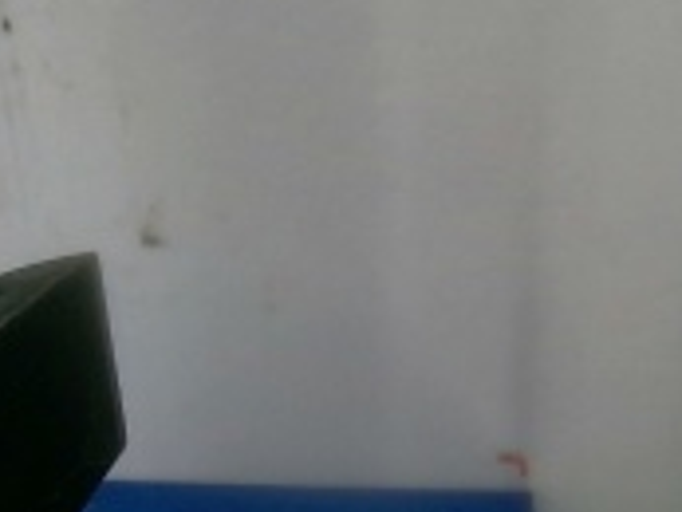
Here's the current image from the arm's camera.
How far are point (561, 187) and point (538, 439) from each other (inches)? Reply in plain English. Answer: About 3.2 inches, straight-line.
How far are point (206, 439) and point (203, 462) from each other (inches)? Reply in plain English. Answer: About 0.4 inches, straight-line.
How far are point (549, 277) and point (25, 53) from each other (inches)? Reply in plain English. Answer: About 6.8 inches, straight-line.
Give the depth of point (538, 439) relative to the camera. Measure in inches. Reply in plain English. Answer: I'd say 10.6 inches.
